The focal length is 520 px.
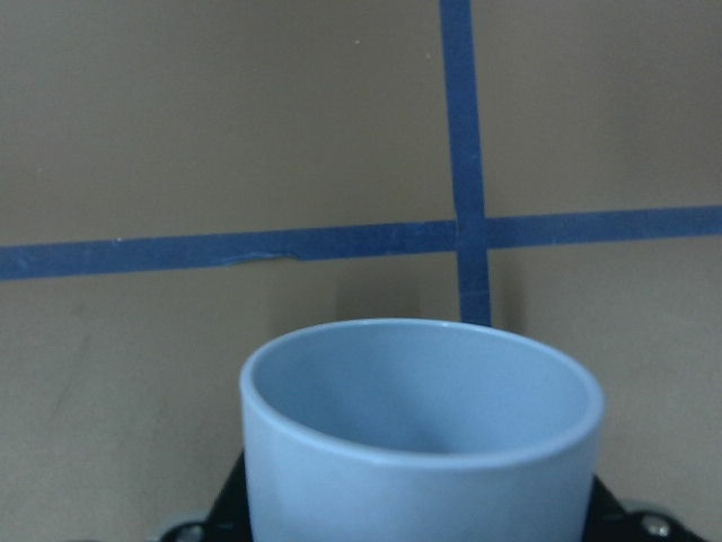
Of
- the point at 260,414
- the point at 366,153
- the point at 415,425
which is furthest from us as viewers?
the point at 366,153

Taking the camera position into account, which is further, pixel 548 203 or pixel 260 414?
pixel 548 203

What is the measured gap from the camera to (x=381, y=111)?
169 millimetres

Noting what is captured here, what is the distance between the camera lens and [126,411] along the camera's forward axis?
0.163m

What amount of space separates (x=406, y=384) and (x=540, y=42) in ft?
0.394

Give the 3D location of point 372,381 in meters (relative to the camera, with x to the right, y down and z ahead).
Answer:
(0.003, 0.031, 0.151)

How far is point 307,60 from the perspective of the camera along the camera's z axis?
0.546 feet

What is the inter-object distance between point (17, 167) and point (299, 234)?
8.8 centimetres

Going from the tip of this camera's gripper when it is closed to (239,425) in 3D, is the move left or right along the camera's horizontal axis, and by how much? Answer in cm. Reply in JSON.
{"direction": "left", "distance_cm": 5.1}

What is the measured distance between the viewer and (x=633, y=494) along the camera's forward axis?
179 millimetres

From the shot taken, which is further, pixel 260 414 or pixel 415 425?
pixel 415 425

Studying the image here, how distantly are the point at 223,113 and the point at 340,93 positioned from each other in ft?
0.122

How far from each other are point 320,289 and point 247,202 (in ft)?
0.118

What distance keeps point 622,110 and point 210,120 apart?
0.136 m

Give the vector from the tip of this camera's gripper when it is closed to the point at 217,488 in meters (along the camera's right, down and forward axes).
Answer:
(-0.058, 0.011, 0.006)

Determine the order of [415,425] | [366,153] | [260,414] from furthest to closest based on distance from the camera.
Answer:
[366,153] → [415,425] → [260,414]

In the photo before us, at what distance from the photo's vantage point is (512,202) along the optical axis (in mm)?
173

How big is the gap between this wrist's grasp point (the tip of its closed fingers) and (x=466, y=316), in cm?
5.0

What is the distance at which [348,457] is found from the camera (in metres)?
0.096

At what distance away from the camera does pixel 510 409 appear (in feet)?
0.480

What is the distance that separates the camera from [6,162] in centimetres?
15.8

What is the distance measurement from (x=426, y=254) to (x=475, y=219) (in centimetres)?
2.0

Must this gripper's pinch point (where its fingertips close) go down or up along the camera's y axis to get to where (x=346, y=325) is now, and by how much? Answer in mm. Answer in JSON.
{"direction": "up", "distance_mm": 43}

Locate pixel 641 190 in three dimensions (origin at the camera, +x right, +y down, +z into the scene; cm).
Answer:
(9.5, -2.8, 17.7)

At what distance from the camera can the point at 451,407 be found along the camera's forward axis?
0.484 feet

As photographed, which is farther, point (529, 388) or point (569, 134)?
point (569, 134)

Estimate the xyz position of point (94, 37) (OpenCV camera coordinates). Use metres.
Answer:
(-0.083, -0.072, 0.160)
